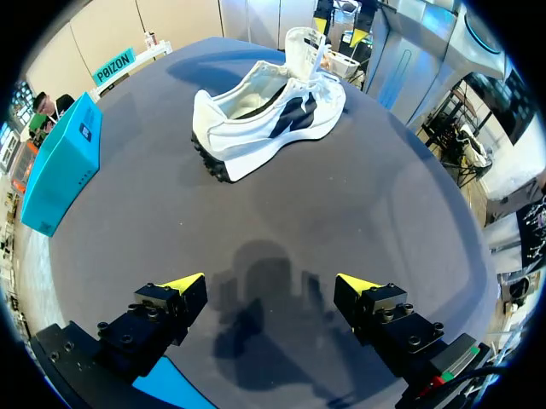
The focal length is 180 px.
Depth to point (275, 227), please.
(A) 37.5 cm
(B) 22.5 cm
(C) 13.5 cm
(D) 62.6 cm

(B)

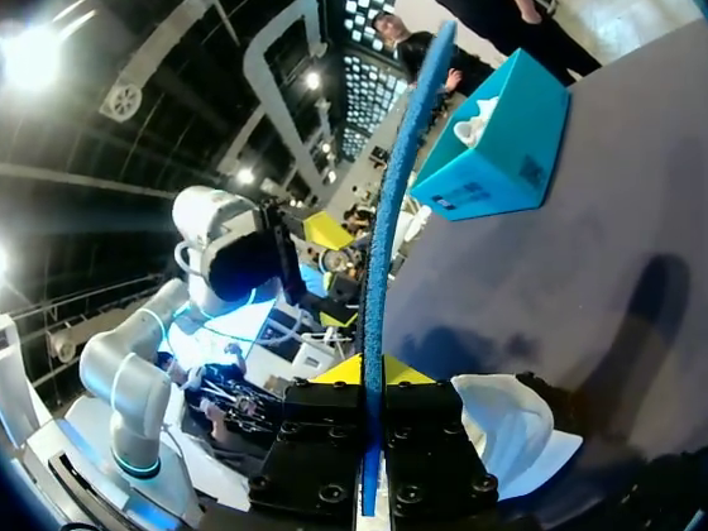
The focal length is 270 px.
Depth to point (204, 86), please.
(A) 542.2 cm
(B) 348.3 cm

(B)

